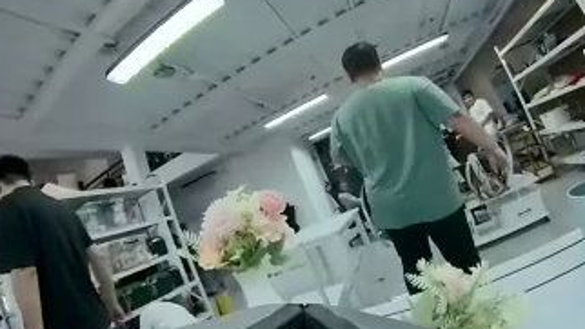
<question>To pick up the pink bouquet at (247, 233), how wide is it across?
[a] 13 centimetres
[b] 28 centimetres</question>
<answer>[a]</answer>
